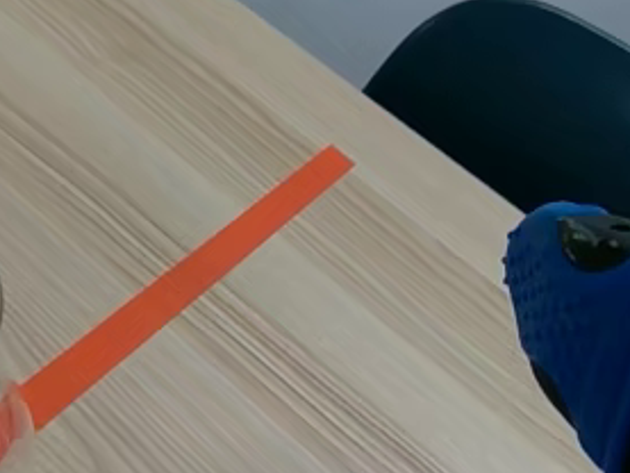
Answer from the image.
Estimate depth: the point at column 478, row 137. (Unit: centimetres)
roughly 59.6 cm

Estimate depth: the point at column 212, row 76. (Unit: centimetres)
roughly 53.4 cm

Estimate depth: the point at column 203, row 194. (Unit: centimetres)
roughly 46.9 cm

